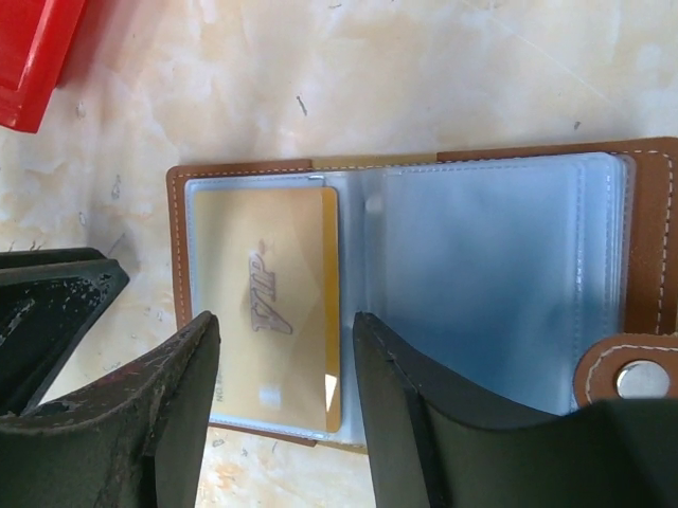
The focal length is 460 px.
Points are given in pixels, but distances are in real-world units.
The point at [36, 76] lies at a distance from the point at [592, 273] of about 19 cm.
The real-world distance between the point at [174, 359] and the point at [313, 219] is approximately 7 cm.
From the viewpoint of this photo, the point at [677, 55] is 12 cm away.
